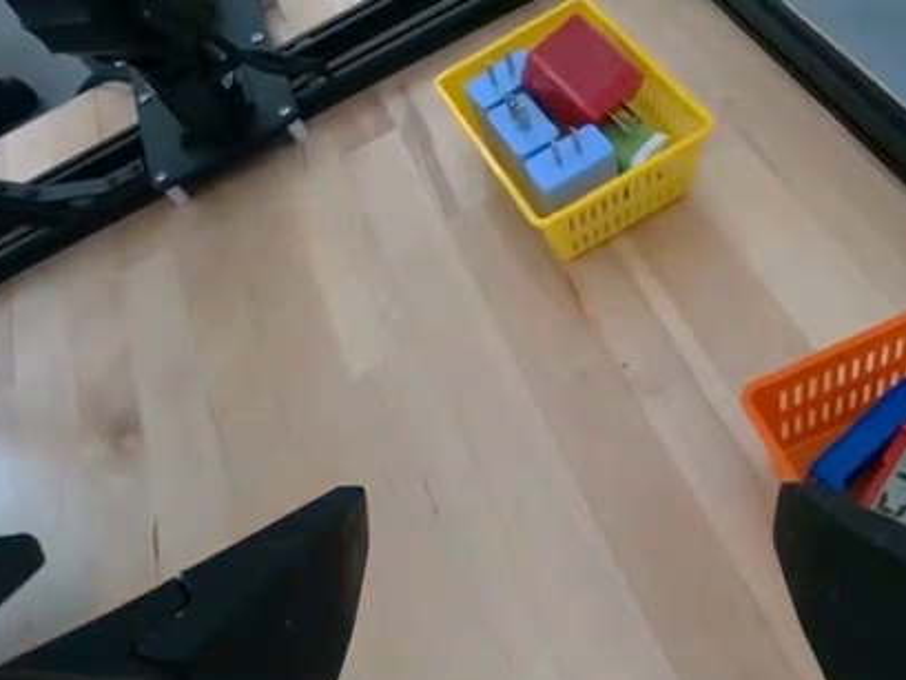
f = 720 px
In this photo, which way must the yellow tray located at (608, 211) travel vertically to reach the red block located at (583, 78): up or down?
Up
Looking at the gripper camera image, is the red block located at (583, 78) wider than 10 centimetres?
No
